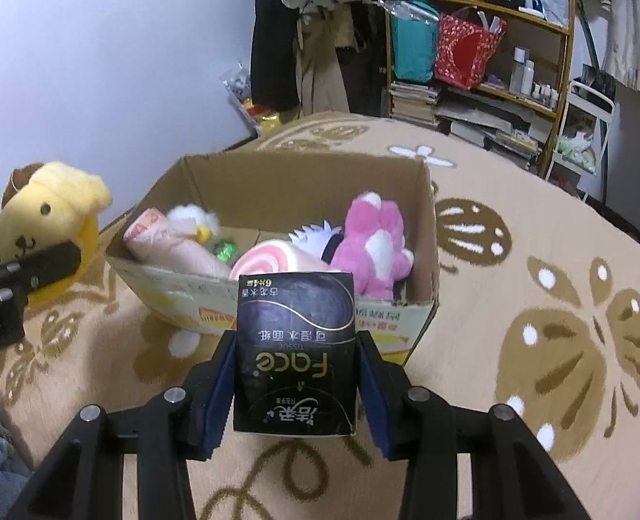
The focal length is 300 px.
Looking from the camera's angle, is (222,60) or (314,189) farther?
(222,60)

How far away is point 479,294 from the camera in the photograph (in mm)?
273

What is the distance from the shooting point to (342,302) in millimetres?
111

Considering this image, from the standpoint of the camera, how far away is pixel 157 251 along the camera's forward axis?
0.218 meters

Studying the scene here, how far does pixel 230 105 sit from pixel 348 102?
0.530 m

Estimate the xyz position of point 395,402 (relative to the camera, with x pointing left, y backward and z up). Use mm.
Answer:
(-22, -74, -39)

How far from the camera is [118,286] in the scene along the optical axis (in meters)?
0.322

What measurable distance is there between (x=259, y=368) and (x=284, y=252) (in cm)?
10.5

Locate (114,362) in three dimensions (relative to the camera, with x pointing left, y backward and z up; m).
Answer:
(0.208, -0.237, -0.106)

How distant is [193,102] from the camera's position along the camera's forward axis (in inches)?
40.80

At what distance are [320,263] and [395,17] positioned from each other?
1.050 metres

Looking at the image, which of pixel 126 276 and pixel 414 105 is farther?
pixel 414 105

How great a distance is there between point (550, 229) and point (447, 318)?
0.239 m

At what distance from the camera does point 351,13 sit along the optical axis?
0.884 metres

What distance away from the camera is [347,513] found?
15.8cm

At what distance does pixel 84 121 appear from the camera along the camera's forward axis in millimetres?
730

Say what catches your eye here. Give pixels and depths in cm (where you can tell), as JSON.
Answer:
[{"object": "black tissue pack", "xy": [294, 352], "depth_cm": 10.4}, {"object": "pink swirl roll", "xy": [268, 256], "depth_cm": 20.4}, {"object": "box", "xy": [429, 241]}, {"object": "beige patterned rug", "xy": [561, 327]}, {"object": "pink plush", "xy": [375, 246], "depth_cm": 21.3}]
